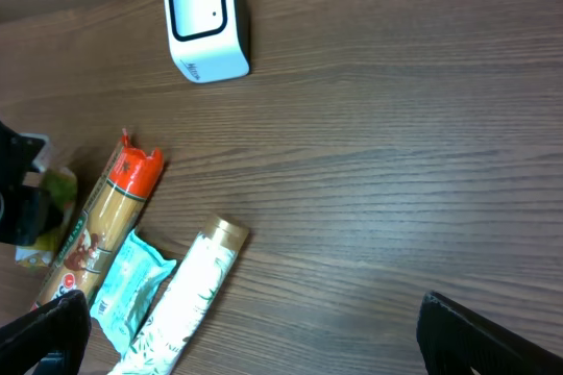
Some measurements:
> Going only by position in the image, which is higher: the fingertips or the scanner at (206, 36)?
the scanner at (206, 36)
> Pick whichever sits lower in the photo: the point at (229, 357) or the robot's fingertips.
the point at (229, 357)
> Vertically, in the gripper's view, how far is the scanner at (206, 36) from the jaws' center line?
6.6 cm up
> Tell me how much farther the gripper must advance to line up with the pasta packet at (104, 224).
approx. 26.0 cm
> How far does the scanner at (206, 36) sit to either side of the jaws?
5.5 cm to the left
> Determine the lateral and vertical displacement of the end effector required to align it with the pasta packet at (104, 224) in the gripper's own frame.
17.1 cm to the left, then 12.9 cm down
